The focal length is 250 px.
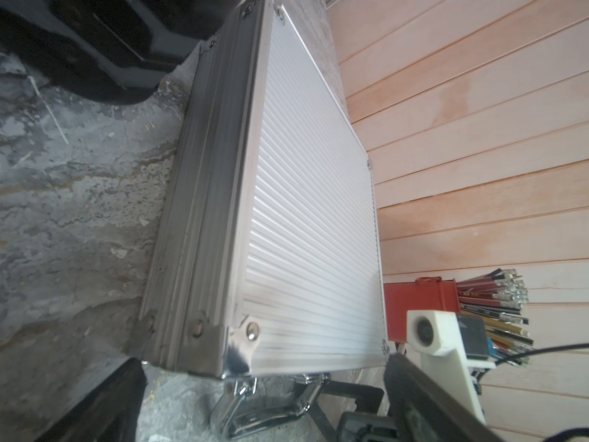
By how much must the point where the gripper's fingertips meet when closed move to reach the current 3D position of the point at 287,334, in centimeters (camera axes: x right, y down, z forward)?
(0.8, -0.5, 1.8)

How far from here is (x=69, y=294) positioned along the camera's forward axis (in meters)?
0.089

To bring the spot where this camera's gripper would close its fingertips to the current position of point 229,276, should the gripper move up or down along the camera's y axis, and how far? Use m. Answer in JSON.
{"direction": "up", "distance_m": 0.034}

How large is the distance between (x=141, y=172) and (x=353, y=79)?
1.771 feet

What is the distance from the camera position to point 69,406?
0.083 metres

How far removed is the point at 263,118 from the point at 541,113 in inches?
20.53

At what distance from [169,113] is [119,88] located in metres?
0.055

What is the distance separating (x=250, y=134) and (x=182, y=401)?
130 mm

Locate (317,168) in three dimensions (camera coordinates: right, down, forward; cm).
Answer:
(1.5, -3.3, 17.2)

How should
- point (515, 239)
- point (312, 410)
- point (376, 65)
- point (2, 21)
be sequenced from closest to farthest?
point (2, 21) → point (312, 410) → point (515, 239) → point (376, 65)

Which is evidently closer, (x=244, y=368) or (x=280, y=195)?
(x=244, y=368)

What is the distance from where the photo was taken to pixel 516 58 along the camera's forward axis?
1.464 ft

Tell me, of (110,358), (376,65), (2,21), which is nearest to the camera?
(2,21)

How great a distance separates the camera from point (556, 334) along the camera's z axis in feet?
1.493

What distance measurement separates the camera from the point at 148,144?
5.15 inches

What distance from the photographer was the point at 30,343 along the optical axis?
77 millimetres

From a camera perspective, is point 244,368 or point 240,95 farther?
point 240,95

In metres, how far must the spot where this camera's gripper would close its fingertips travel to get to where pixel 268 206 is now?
0.063

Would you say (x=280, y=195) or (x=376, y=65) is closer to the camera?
(x=280, y=195)

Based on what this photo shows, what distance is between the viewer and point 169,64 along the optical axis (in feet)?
0.296

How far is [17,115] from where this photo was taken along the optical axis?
85 mm

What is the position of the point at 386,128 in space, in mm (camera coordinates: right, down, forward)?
(184, -177, 537)

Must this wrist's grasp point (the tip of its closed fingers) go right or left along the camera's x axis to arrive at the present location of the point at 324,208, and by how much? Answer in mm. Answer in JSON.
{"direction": "right", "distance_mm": 30}

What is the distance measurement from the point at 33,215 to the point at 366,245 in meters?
0.223

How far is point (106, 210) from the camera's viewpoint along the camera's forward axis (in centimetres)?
10.7

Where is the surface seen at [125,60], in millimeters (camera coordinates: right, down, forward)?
(-61, -54, 83)

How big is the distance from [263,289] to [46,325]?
83 mm
